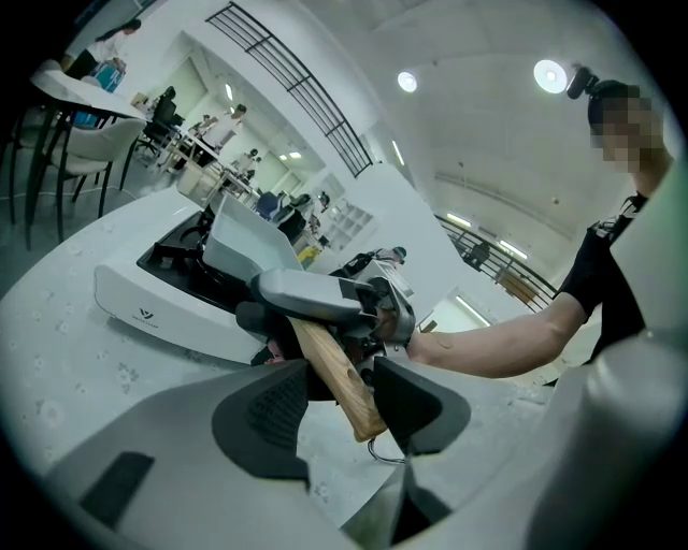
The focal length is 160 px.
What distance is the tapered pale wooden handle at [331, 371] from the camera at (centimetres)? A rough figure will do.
10 centimetres
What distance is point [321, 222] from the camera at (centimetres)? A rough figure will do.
409 centimetres
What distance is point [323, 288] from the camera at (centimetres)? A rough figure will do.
13 centimetres
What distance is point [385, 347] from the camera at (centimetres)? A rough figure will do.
15 centimetres
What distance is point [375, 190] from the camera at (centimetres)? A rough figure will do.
382 centimetres
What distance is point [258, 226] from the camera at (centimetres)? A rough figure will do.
32 centimetres
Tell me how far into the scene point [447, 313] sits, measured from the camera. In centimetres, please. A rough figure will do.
393 centimetres
